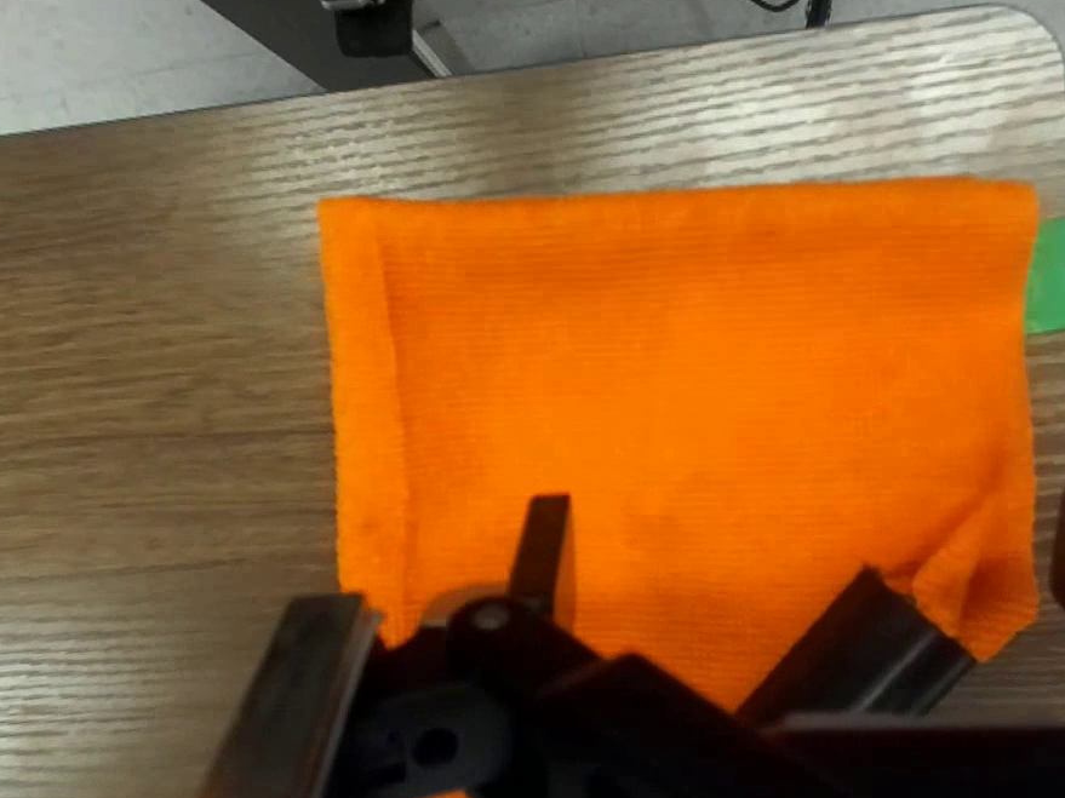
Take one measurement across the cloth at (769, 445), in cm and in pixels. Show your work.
Actual size ≈ 15.5 cm
Edges: (336, 460), (1030, 437)
Size in pixels = √((1030 − 336)² + (460 − 437)²) = 694 px
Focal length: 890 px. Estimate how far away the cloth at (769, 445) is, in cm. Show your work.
Distance from the camera = focal length × actual size ÷ size in pixels = 890 × 15.5 ÷ 694 = 19.9 cm
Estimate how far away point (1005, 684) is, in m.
0.210
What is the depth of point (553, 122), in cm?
20.7
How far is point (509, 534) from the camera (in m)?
0.207
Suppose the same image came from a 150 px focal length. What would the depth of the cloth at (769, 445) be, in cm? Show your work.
Distance from the camera = focal length × actual size ÷ size in pixels = 150 × 15.5 ÷ 694 = 3.4 cm
